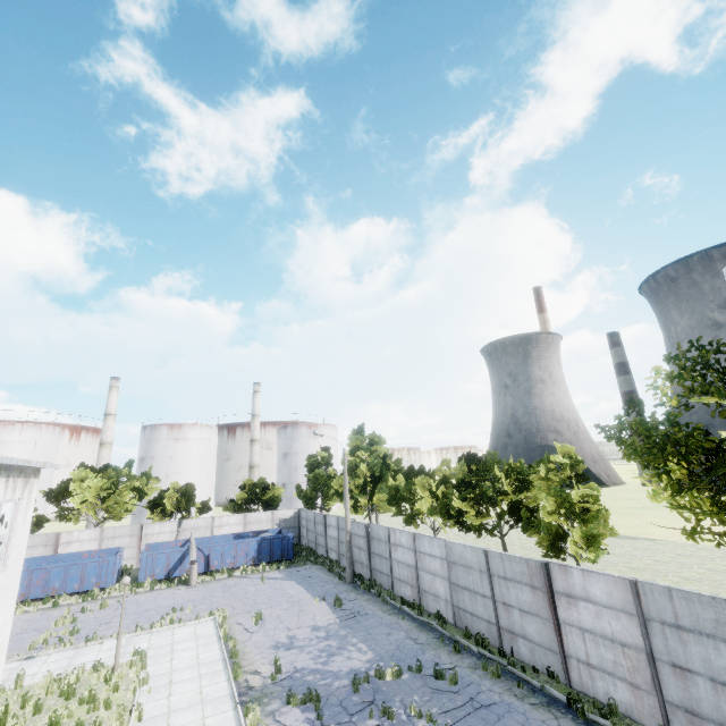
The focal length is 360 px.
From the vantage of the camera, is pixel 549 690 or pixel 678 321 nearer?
pixel 549 690

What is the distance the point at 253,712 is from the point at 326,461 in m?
32.1

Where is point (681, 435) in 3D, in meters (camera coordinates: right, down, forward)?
(8.42, 1.91, 9.61)

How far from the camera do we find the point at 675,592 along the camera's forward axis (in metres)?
9.63

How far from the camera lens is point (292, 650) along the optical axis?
51.3 feet

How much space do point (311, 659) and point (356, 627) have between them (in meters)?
3.37

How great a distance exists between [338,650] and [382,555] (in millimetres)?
8323

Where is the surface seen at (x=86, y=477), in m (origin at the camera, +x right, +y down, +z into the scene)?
(-27.68, 11.42, 36.38)

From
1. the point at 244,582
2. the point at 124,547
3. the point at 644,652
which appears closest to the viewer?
the point at 644,652

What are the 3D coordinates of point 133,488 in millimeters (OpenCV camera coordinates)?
(-23256, 12690, 36750)

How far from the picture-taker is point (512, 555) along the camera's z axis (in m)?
14.2

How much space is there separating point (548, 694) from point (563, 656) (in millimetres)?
1226

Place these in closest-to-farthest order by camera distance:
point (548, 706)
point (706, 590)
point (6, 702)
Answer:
point (548, 706) → point (6, 702) → point (706, 590)

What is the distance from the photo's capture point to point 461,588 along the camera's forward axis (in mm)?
16703

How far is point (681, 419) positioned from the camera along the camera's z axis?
70.8 metres

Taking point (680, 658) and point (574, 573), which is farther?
point (574, 573)

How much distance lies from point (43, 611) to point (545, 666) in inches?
1118

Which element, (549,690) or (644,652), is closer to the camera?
(644,652)

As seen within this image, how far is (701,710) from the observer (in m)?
9.00

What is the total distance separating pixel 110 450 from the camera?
60250 millimetres

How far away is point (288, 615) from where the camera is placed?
1961cm

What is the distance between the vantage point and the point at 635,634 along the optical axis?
408 inches

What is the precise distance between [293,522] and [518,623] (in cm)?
2996
